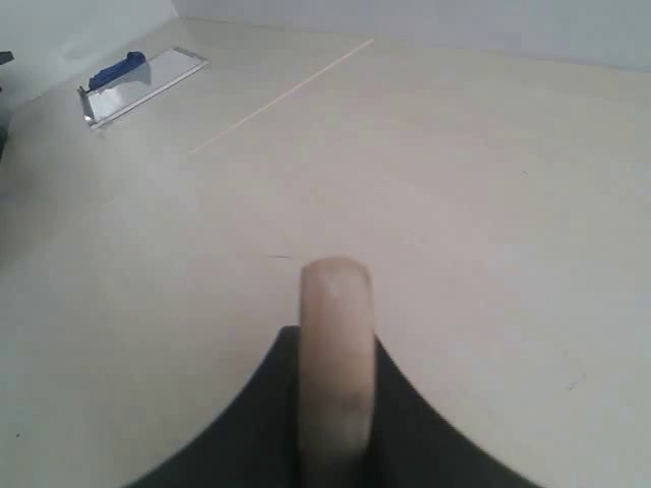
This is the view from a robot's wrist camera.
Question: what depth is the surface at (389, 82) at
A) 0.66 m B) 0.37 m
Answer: A) 0.66 m

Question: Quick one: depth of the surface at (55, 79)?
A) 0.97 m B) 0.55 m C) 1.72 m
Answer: C) 1.72 m

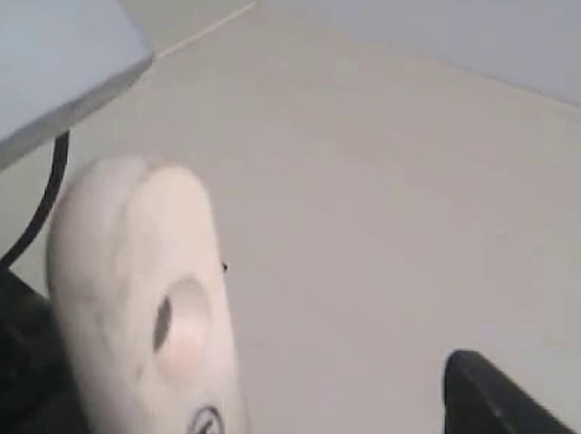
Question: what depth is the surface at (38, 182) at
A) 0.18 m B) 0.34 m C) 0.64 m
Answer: C) 0.64 m

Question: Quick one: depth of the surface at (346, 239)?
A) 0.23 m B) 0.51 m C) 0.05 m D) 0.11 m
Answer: B) 0.51 m

